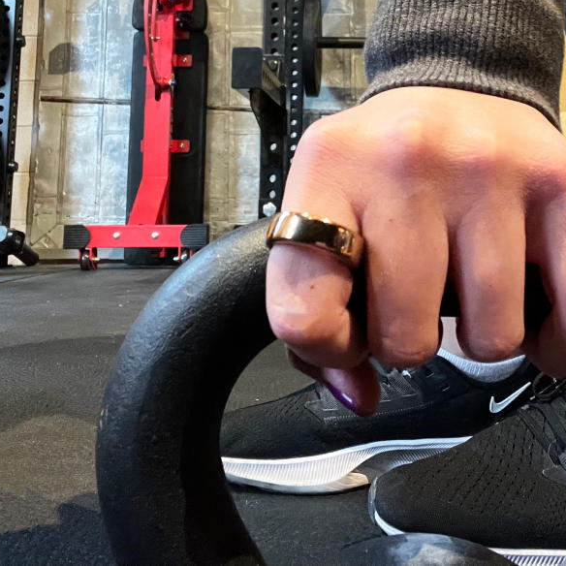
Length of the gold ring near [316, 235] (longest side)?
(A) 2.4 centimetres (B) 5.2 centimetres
A
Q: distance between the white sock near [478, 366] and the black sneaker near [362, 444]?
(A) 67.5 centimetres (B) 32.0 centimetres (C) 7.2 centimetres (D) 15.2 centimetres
C
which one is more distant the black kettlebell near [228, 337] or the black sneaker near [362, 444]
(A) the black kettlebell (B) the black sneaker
B
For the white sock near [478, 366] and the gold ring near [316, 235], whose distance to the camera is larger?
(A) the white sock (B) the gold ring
A
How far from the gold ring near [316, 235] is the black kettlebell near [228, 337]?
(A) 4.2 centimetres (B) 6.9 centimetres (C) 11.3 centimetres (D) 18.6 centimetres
A
